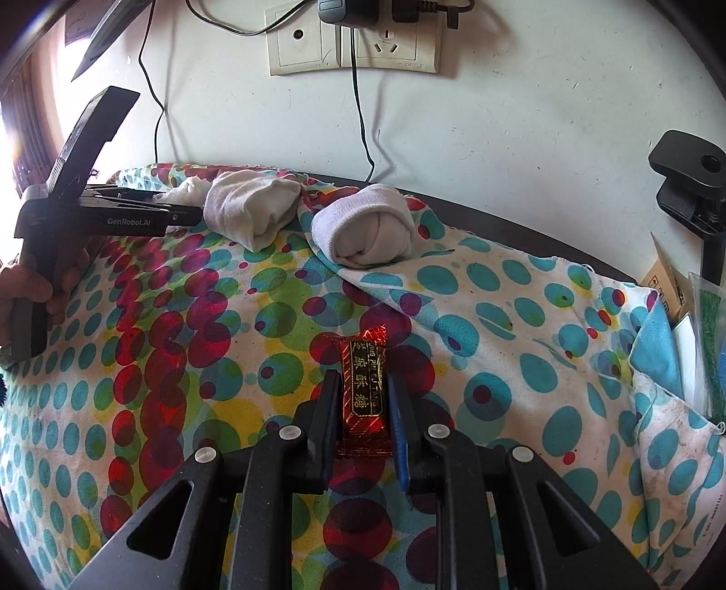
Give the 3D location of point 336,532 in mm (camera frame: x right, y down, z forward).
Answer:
(-11, 89, 83)

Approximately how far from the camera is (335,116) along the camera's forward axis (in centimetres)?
22.5

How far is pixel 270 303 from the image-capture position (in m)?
0.160

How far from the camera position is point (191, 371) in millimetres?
130

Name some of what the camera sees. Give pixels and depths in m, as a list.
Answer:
- red candy wrapper (365, 390): 0.106 m
- dotted cloth (499, 318): 0.140 m

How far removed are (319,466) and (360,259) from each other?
11.9 cm

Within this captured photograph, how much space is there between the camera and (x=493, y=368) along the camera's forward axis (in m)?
0.115

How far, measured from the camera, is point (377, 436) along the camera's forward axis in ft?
0.313

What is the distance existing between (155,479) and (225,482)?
3.14 inches

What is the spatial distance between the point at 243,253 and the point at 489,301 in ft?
0.562

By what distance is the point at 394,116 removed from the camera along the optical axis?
0.670 ft

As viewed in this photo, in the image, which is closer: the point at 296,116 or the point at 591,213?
the point at 591,213

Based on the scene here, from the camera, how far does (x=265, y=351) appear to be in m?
0.139

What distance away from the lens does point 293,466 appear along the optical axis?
0.224ft

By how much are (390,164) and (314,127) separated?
3.56 inches

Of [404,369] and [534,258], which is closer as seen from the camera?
[404,369]

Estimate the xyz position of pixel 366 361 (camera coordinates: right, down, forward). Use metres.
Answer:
(0.002, 0.022, 0.115)

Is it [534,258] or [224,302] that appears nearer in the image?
[224,302]
